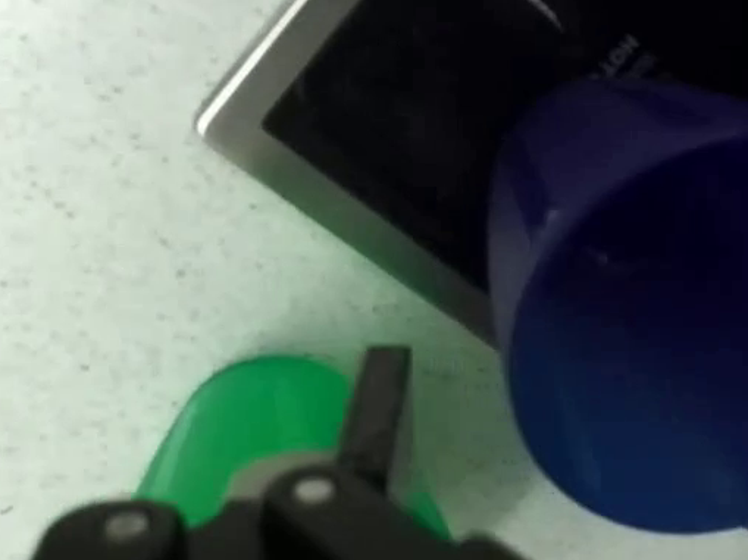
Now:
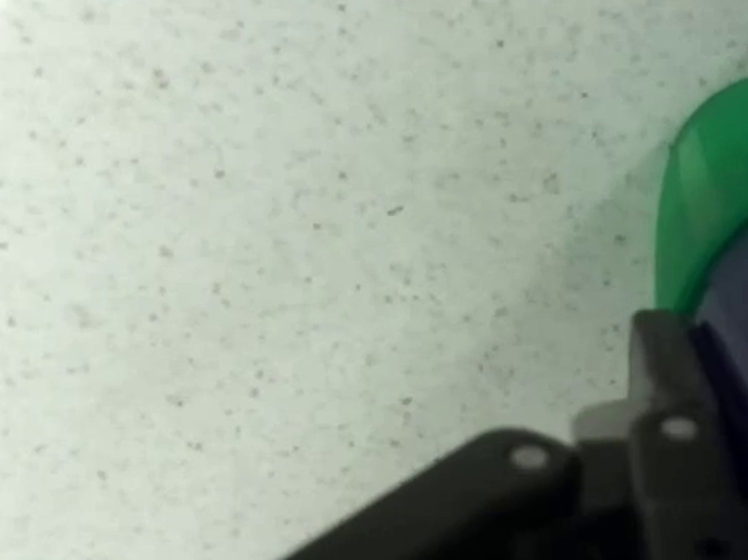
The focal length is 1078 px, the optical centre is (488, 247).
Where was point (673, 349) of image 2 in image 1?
on the gripper
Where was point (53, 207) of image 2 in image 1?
out of view
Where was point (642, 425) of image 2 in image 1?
on the gripper
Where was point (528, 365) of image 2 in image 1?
out of view
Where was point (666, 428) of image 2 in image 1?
on the gripper
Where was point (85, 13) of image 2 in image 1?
out of view
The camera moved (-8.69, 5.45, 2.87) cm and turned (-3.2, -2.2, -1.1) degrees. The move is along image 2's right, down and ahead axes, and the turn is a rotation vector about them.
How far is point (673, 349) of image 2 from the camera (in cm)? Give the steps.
In image 1: it moves with the camera, so can't triangulate
Depth ~ 15.0 cm
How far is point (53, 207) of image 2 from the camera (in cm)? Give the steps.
In image 1: out of view, so can't triangulate
Depth ~ 22.8 cm
